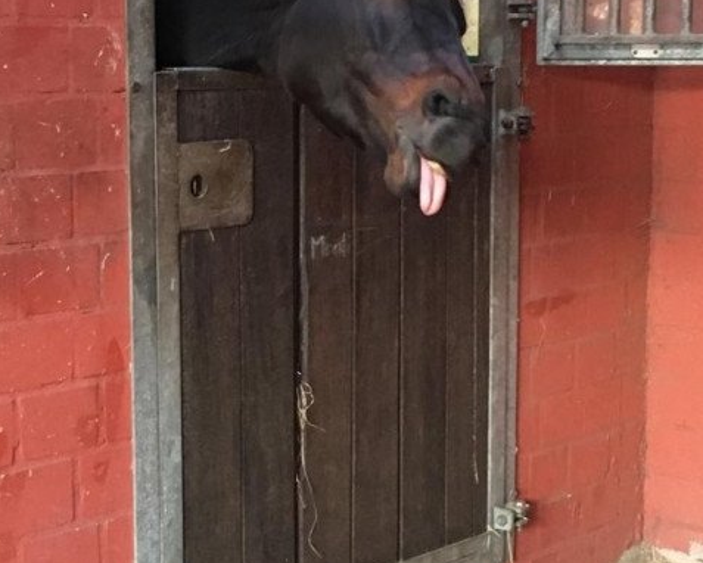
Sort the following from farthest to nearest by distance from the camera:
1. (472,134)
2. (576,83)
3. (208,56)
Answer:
(576,83), (208,56), (472,134)

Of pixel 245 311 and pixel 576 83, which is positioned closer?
pixel 245 311

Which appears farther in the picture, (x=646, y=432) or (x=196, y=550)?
(x=646, y=432)

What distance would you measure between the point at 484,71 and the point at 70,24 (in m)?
1.27

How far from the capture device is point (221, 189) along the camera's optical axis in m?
3.19

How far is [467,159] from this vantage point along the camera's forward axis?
2682 mm

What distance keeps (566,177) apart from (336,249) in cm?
94

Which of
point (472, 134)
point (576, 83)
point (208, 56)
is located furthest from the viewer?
point (576, 83)

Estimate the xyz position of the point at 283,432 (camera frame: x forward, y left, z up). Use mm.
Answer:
(3432, 162, -361)

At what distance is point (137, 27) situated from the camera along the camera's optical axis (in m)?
2.99

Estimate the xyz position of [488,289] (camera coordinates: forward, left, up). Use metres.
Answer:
(3.89, -0.37, -0.02)

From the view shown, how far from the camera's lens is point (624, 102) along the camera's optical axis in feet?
14.1

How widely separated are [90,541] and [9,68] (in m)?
1.02

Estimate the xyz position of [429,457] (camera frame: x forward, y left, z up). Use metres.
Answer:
(3.80, -0.21, -0.46)

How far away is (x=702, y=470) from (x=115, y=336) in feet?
7.18

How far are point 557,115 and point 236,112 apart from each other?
120 centimetres

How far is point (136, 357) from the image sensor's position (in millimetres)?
3082

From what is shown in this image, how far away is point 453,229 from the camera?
12.3ft

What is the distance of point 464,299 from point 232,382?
804 mm

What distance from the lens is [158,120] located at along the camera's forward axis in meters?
3.04

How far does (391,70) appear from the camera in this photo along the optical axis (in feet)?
9.00

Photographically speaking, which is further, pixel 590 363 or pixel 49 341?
pixel 590 363

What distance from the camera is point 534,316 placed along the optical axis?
4076 millimetres
